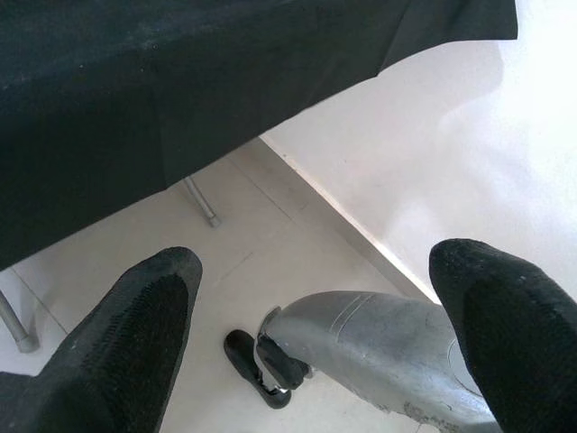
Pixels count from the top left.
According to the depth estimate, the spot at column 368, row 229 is 91 centimetres from the camera.
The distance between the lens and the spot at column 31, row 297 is 75 centimetres.
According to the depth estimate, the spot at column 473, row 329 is 8 centimetres from the camera.
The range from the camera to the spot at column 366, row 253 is 97 centimetres.
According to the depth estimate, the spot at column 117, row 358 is 6 centimetres from the camera.
